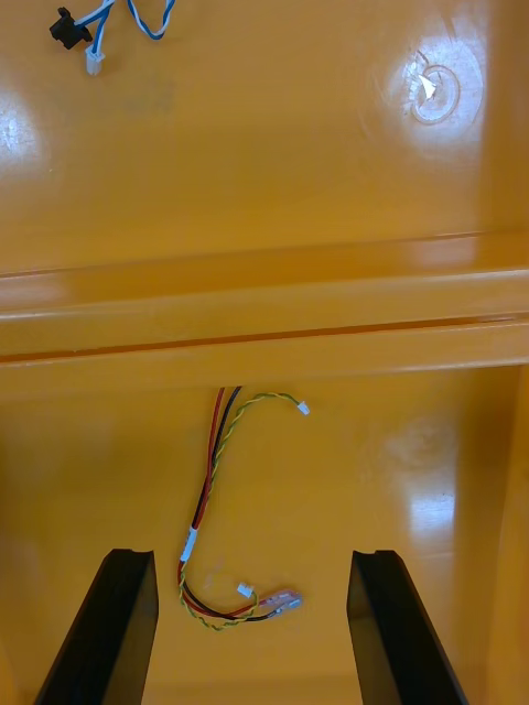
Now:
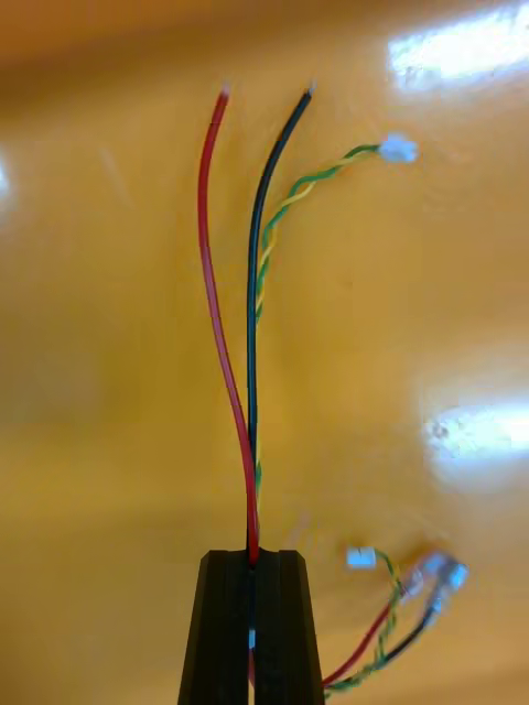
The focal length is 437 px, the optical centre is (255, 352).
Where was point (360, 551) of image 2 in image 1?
[246, 586]
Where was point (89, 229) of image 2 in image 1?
[137, 423]
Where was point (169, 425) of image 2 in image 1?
[157, 507]
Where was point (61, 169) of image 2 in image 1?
[130, 400]
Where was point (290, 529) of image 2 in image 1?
[211, 567]
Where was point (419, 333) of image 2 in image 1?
[281, 484]
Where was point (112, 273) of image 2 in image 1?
[144, 440]
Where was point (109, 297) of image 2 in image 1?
[140, 449]
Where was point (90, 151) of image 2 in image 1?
[144, 395]
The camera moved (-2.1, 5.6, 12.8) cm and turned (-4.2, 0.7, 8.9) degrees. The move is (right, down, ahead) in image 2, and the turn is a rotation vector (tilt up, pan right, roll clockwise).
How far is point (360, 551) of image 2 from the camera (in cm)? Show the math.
Same point in image 1: (246, 586)
Lens distortion: small
Corrected for the turn = (246, 586) rotated by (4.2, -0.7, -8.9) degrees = (274, 545)
Shift in x = 274 - 360 = -86 px
Pixels from centre = 274 - 255 = 19 px
Depth = (focal length * move right - pixels from centre * move ahead) / shift = (437 * (-2.1) - 19 * 12.8) / (-86) = (-917.7 - 243.2) / (-86) = -1160.9 / (-86) = 13.5 cm
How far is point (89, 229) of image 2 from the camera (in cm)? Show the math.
Same point in image 1: (137, 423)
Lens distortion: small
Corrected for the turn = (137, 423) rotated by (4.2, -0.7, -8.9) degrees = (142, 408)
Shift in y = 408 - 229 = 179 px
Pixels from centre = 408 - 352 = 56 px
Depth = (focal length * move down - pixels from centre * move ahead) / shift = (437 * 5.6 - 56 * 12.8) / 179 = (2447.2 - 716.8) / 179 = 1730.4 / 179 = 9.7 cm
